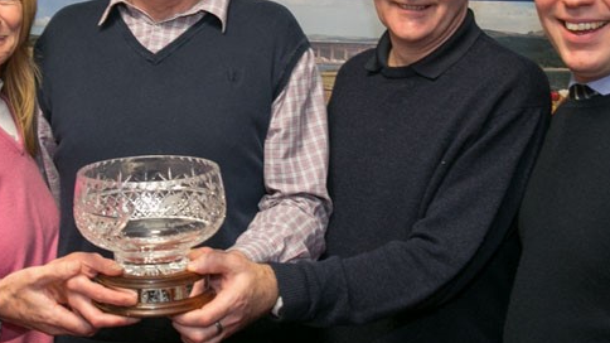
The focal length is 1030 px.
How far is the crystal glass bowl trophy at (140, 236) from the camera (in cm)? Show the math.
Endpoints: (147, 155), (147, 318)
True span ≈ 28.0 cm
Apparent span = 318 - 155 = 163 px
Distance from the camera = focal length · true span / apparent span = 1030 · 28.0 / 163 = 176.9 cm
